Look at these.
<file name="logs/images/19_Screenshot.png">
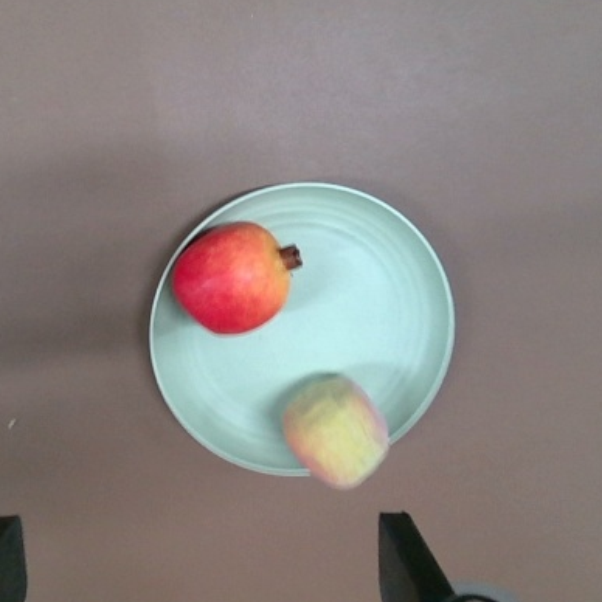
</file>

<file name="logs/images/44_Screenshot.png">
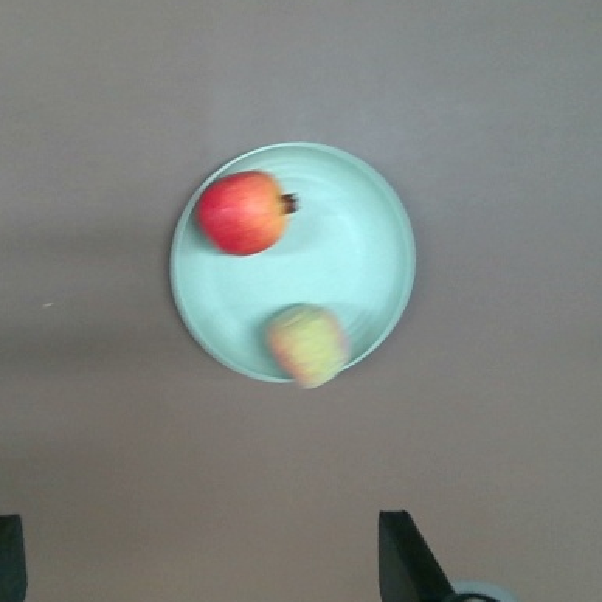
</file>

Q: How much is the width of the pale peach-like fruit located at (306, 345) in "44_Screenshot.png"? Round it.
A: 7 cm.
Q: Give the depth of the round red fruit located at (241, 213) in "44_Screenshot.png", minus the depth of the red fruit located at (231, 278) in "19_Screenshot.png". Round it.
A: 13 cm.
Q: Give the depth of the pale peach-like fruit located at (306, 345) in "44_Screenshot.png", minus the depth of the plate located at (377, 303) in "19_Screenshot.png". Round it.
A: 8 cm.
